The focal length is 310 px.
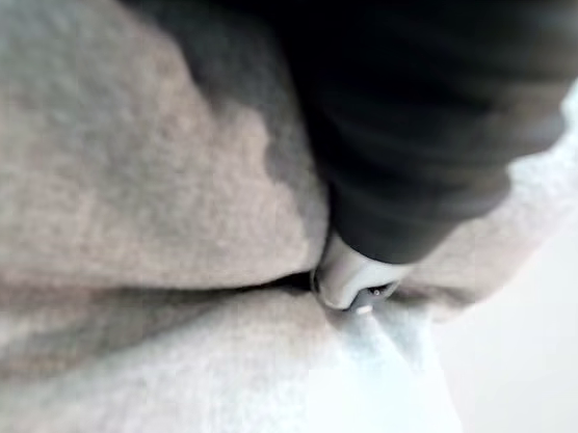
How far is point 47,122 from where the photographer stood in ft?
0.179

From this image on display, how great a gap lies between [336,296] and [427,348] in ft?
0.151

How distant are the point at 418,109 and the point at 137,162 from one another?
53 millimetres

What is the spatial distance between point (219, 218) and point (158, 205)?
1.3cm

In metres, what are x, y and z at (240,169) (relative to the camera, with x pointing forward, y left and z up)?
(0.066, 0.010, 0.010)

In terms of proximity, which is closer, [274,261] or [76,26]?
[76,26]

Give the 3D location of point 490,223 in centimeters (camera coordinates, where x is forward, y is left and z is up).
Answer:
(8.4, -5.3, -0.2)

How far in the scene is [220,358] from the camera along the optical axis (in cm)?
7.9

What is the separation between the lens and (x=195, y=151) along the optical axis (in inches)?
2.45

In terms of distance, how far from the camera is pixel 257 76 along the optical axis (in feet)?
0.205

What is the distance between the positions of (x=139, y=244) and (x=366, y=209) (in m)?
0.051

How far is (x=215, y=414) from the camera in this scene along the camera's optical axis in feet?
0.245

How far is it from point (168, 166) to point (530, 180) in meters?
0.086

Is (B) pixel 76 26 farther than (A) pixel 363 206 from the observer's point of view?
No

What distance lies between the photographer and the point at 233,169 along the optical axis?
6.6 cm

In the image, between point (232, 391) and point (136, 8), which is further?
point (232, 391)

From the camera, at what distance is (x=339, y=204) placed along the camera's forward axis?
7.4 cm

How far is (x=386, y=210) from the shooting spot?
6.8 centimetres

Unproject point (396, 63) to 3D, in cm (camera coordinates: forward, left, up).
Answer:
(5.5, -1.8, 2.6)

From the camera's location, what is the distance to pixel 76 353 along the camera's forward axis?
7.4cm

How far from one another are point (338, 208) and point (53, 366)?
0.076 metres
